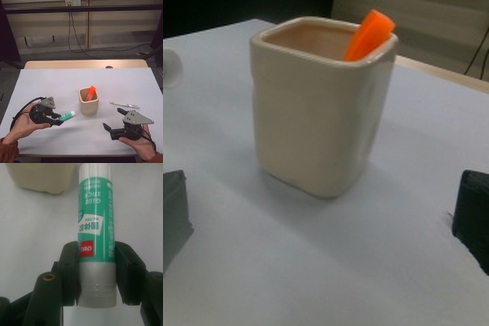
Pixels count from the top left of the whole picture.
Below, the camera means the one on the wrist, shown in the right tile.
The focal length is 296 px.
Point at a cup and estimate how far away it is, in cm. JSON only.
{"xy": [318, 102], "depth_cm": 17.1}
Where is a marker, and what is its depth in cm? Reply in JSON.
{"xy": [371, 34], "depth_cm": 18.6}
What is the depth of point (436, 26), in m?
1.300
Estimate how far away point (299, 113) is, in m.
0.182
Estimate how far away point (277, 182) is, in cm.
23.8
